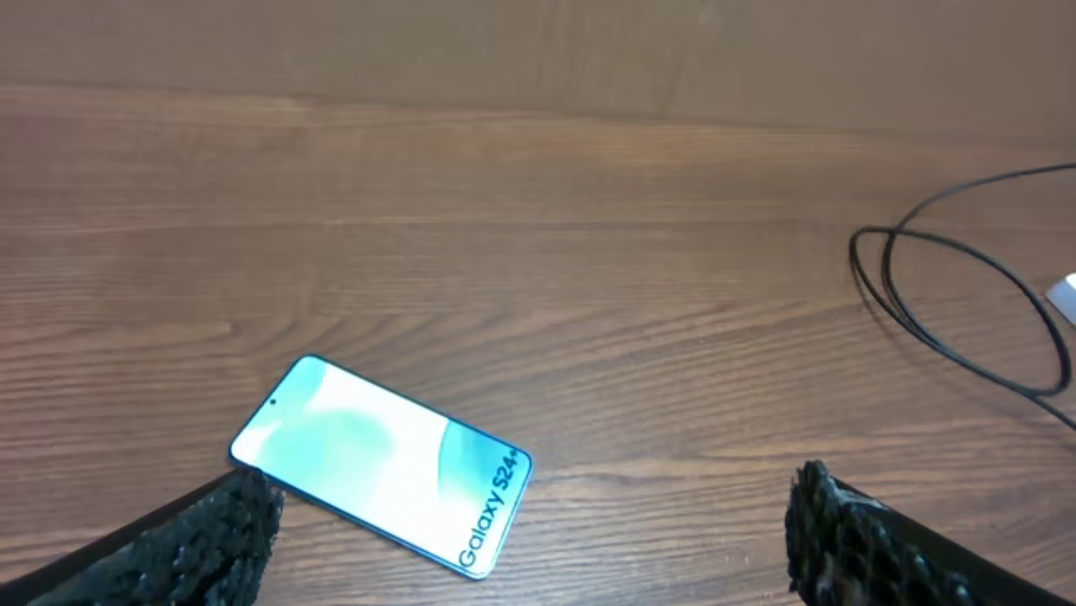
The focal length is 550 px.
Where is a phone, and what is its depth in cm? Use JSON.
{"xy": [360, 448], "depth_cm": 30.7}
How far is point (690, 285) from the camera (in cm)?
45.0
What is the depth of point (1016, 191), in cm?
65.8
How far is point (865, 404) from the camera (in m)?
0.409
